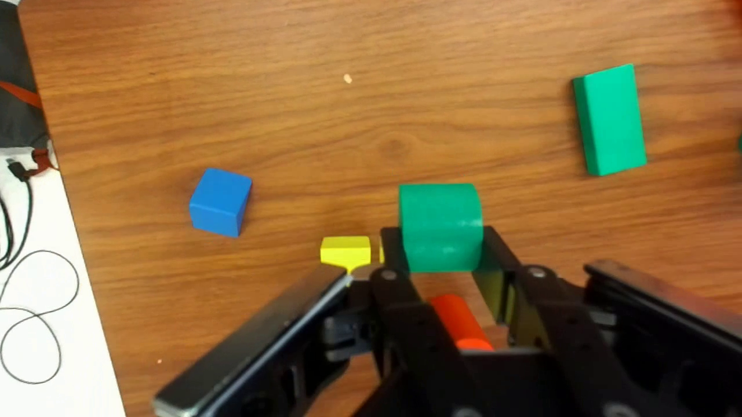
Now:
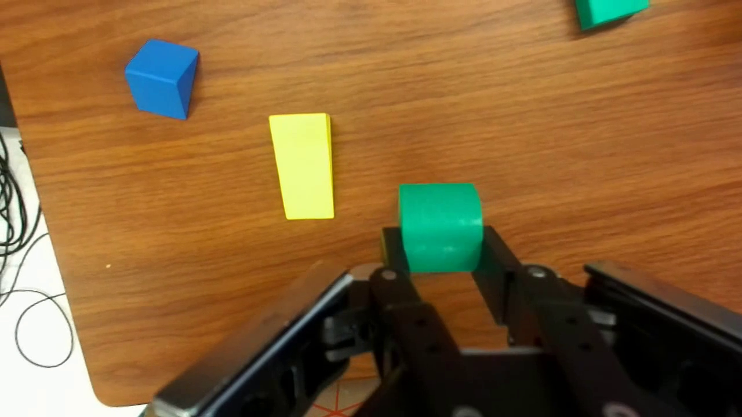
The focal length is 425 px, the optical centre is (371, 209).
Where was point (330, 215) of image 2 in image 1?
hidden
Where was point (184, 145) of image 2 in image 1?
[235, 258]
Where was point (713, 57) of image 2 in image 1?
[695, 198]
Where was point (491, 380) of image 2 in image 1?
on the gripper
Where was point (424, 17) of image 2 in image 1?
[454, 157]
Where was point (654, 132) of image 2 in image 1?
[644, 257]
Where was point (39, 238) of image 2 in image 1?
[25, 258]
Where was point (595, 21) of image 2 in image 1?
[600, 172]
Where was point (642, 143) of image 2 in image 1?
[634, 265]
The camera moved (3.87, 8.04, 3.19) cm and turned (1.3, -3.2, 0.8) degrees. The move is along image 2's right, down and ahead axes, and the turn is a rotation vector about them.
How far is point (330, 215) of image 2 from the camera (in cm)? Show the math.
Same point in image 1: hidden, so can't triangulate
Depth ≈ 26.4 cm
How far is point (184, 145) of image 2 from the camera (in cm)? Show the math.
Same point in image 1: (235, 258)
Lens distortion: small
Without the rotation = (235, 258) rotated by (-1.3, 3.2, -0.8) degrees = (261, 269)
Parallax in y = 269 - 145 = 124 px
Pixels from centre = 269 - 209 = 60 px
Depth = (focal length × move down - pixels from centre × move ahead) / parallax = (425 × 8.04 - 60 × 3.19) / 124 = (3417 - 191.4) / 124 = 3225.6 / 124 = 26.0 cm
